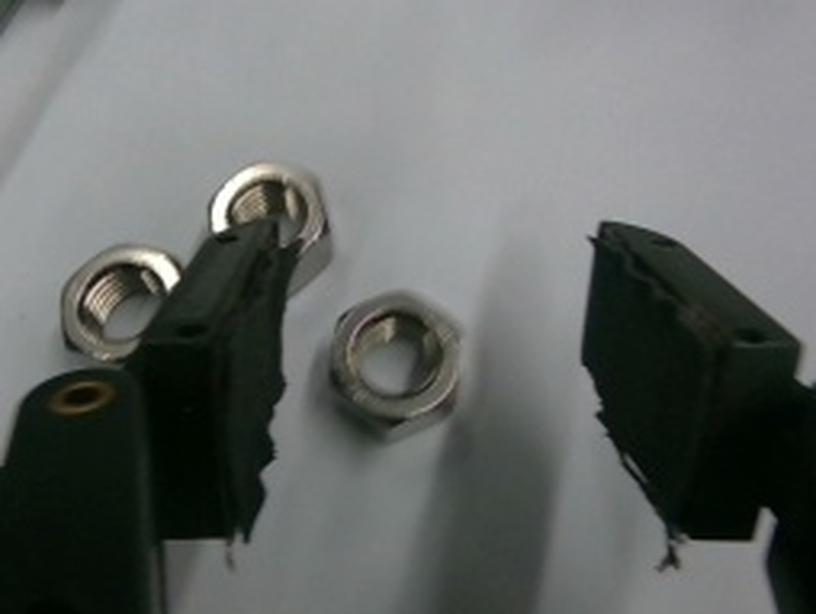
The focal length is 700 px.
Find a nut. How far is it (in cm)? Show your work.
Pixel: (393, 319)
Opposite edges: (396, 294), (396, 435)
Apparent size = 435 - 294 = 141 px
Physical size ≈ 2.3 cm
Depth = focal length · physical size / apparent size = 700 · 2.3 / 141 = 11.4 cm
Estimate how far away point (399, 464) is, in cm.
11.6
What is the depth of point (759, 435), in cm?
7.1
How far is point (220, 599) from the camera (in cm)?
10.6
